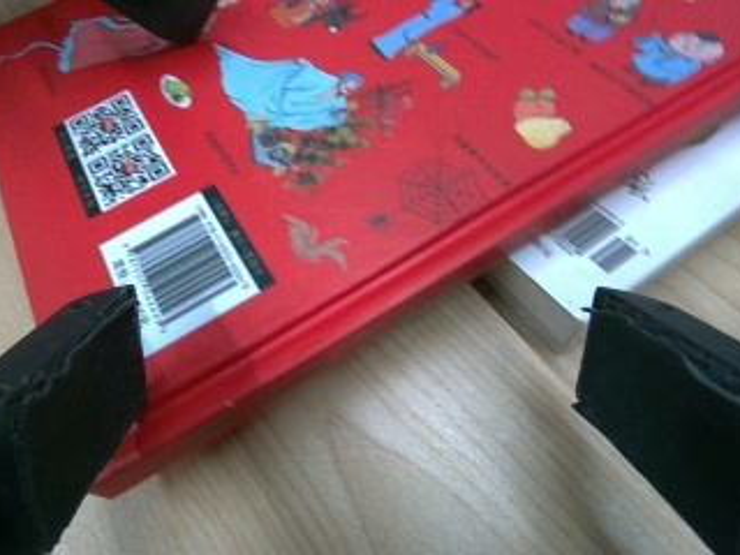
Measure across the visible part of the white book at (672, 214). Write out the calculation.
Actual size ≈ 2.0 cm
Edge pixels: (643, 174), (695, 245)
Size in the image = sqrt((695 - 643)^2 + (245 - 174)^2) = 88 px
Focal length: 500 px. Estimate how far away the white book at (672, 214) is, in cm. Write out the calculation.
Depth = focal length * actual size / size in the image = 500 * 2.0 / 88 = 11.4 cm
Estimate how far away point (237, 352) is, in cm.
10.2
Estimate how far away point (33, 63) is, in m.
0.158
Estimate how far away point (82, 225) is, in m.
0.111
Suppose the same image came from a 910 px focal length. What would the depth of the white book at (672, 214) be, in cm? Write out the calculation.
Depth = focal length * actual size / size in the image = 910 * 2.0 / 88 = 20.7 cm
